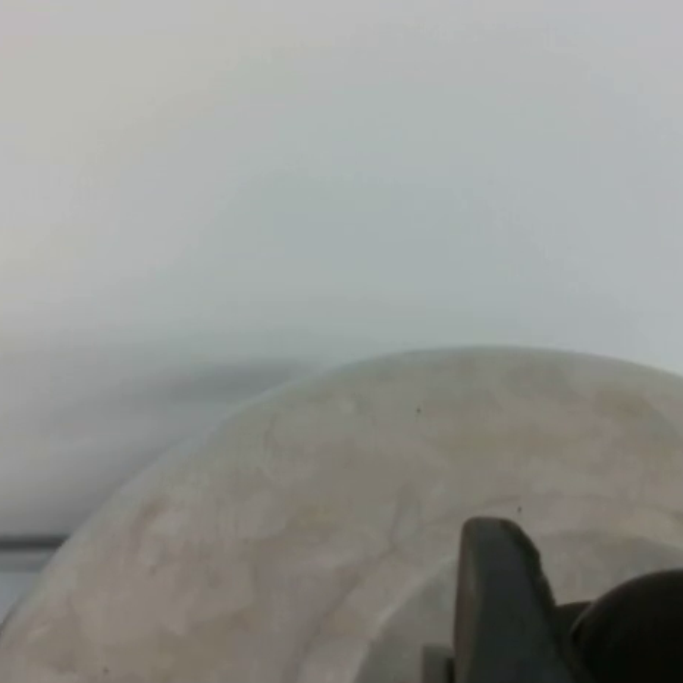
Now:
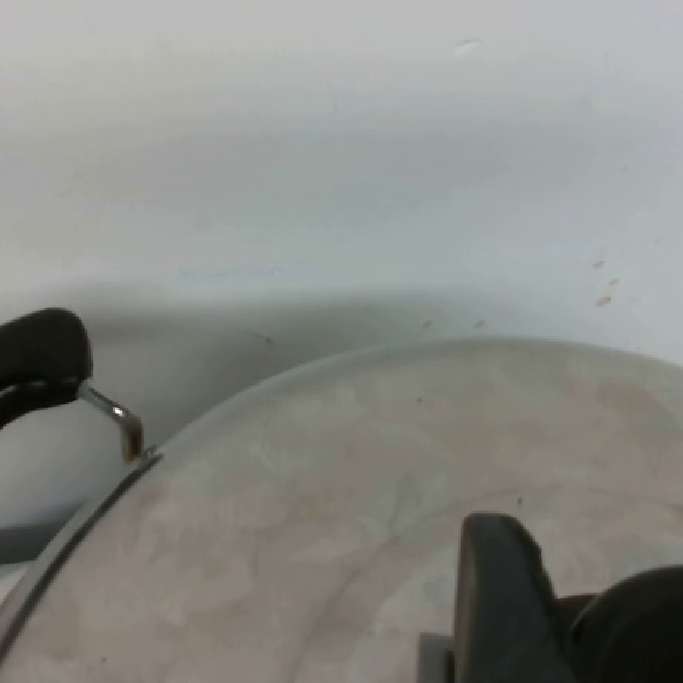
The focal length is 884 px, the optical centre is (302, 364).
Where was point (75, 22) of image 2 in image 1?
[374, 245]
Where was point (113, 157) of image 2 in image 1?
[373, 310]
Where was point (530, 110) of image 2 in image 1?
[598, 298]
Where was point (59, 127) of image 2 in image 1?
[351, 293]
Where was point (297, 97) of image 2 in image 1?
[473, 284]
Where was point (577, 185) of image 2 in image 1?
[625, 341]
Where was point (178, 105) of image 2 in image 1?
[412, 285]
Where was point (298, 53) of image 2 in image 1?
[477, 263]
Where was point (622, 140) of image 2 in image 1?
[650, 317]
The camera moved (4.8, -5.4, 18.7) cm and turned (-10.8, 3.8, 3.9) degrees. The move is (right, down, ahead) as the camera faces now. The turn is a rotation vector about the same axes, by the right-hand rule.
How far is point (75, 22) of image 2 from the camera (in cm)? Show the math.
Match in image 1: (374, 245)
Lens distortion: small
Without the rotation = (374, 245) rotated by (10.8, -3.8, -3.9) degrees = (303, 67)
Parallax in x = 303 - 75 = 228 px
Pixels from centre = 303 - 302 = 1 px
Depth = (focal length × move right - pixels from centre × move ahead) / parallax = (884 × 4.8 - 1 × 18.7) / 228 = (4243.2 - 18.7) / 228 = 4224.5 / 228 = 18.5 cm
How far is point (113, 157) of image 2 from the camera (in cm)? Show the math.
Match in image 1: (373, 310)
Lens distortion: small
Without the rotation = (373, 310) rotated by (10.8, -3.8, -3.9) degrees = (306, 136)
Parallax in x = 306 - 113 = 193 px
Pixels from centre = 306 - 302 = 4 px
Depth = (focal length × move right - pixels from centre × move ahead) / parallax = (884 × 4.8 - 4 × 18.7) / 193 = (4243.2 - 74.8) / 193 = 4168.4 / 193 = 21.6 cm
